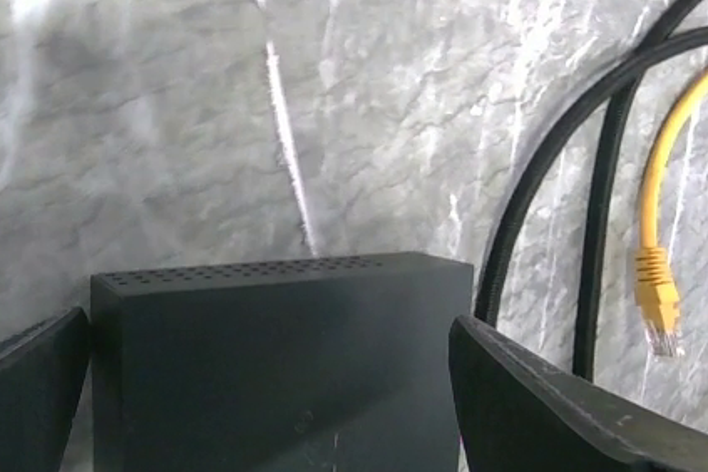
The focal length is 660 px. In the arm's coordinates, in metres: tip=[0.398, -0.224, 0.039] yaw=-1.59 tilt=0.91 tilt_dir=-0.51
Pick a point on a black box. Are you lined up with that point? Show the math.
Black box: pixel (277, 422)
Spot straight below the gripper: (264, 329)
Error right in the picture ≈ -0.001 m
Error up in the picture ≈ -0.020 m
Picture right, in the arm's axes = (cos(yaw), sin(yaw)) = (cos(-1.59), sin(-1.59)) = (-0.019, -1.000)
Picture up, in the arm's axes = (-sin(yaw), cos(yaw)) = (1.000, -0.019)
Move = error right × picture right + error up × picture up = -0.001 × (-0.019, -1.000) + (-0.020) × (1.000, -0.019) = (-0.020, 0.001) m
New position = tip + move = (0.398, -0.224) + (-0.020, 0.001) = (0.378, -0.223) m
Length of the move = √((-0.020)² + 0.001²) = 0.02002 m
Lined up (within 0.02 m)? 0.02002 ≥ 0.02, so no
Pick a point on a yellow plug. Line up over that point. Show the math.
Yellow plug: pixel (655, 285)
Spot straight below the gripper: (264, 329)
Error right in the picture ≈ 0.184 m
Error up in the picture ≈ -0.006 m, ignoring height (the point only appears above the landing spot because of the viewpoint)
Picture right, in the arm's axes = (cos(yaw), sin(yaw)) = (cos(-1.59), sin(-1.59)) = (-0.019, -1.000)
Picture up, in the arm's axes = (-sin(yaw), cos(yaw)) = (1.000, -0.019)
Move = error right × picture right + error up × picture up = 0.184 × (-0.019, -1.000) + (-0.006) × (1.000, -0.019) = (-0.009, -0.184) m
New position = tip + move = (0.398, -0.224) + (-0.009, -0.184) = (0.389, -0.408) m
Length of the move = √((-0.009)² + (-0.184)²) = 0.184 m
Lined up to begin with (within 0.02 m)? 0.184 ≥ 0.02, so no
